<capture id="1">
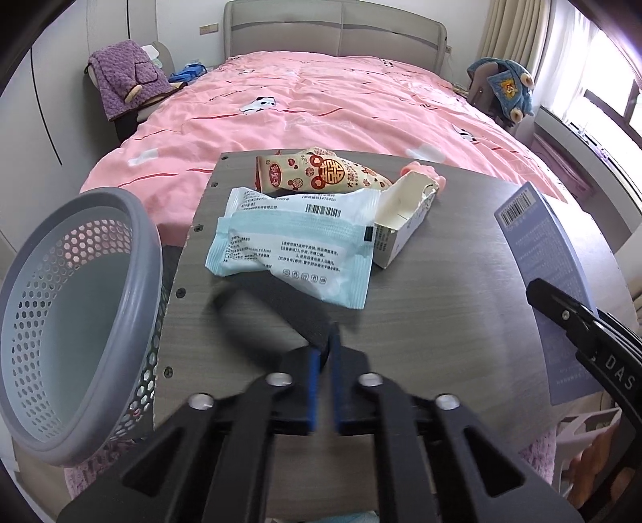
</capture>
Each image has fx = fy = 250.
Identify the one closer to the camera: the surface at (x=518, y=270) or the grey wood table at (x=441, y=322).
the grey wood table at (x=441, y=322)

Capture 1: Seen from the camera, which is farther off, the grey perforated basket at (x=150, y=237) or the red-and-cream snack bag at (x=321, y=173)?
the red-and-cream snack bag

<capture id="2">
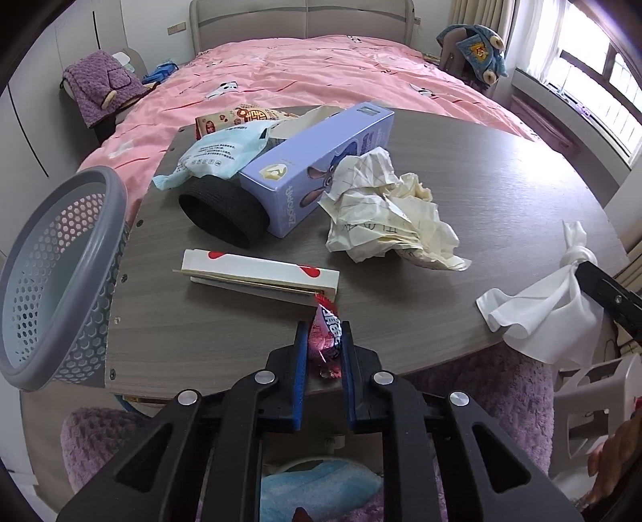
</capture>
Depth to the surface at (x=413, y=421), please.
5.7 centimeters

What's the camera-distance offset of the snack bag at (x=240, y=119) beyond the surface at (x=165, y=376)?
7.9 centimeters

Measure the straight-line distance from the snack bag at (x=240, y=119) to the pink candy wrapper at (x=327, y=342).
21.1 centimeters

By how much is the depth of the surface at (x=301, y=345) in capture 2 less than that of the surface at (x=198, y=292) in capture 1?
5.0 centimeters

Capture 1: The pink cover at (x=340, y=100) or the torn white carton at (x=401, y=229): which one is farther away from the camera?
the pink cover

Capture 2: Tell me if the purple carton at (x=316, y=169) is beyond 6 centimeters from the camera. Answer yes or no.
yes

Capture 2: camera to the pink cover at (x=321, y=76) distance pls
51.6 centimeters

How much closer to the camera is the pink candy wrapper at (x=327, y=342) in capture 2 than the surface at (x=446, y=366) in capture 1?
2.7 centimeters

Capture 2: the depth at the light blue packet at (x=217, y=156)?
13.9 centimeters

